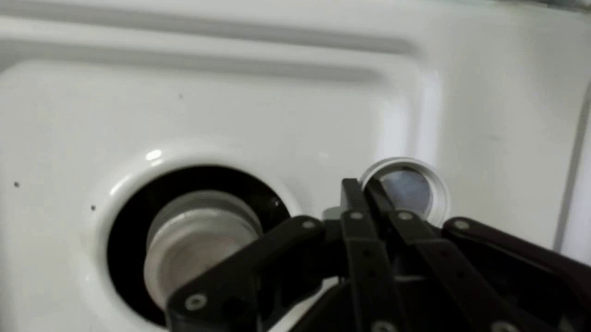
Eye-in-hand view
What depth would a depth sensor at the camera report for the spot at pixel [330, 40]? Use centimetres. 16.7
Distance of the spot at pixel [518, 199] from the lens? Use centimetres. 20.0
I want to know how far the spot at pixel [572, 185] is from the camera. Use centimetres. 20.4
